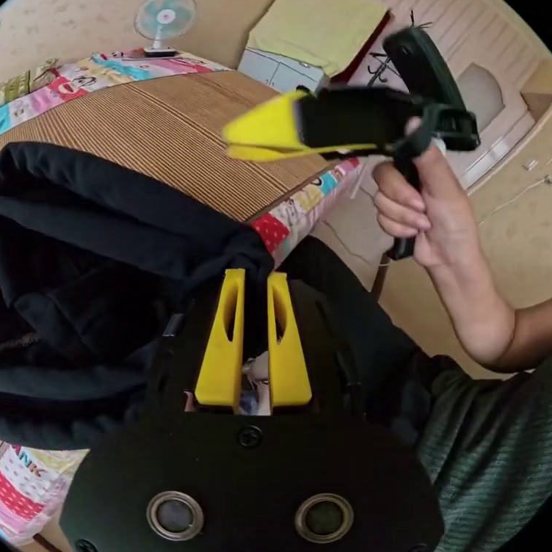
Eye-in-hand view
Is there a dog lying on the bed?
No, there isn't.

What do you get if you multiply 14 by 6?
Multiplying 14 by 6 gives 84.

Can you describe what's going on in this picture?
In a bedroom, a person in a dark green top holds up a black handheld device with yellow jaws, while another yellow-fingered gripper in the foreground sits next to dark fabric by a bed with a brown mat.

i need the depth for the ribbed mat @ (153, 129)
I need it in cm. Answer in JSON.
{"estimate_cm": 38.3}

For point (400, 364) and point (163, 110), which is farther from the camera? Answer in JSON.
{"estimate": "point (163, 110)"}

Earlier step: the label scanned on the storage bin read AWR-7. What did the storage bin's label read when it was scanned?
The storage bin's label read AWR-7.

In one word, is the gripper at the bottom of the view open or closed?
Open

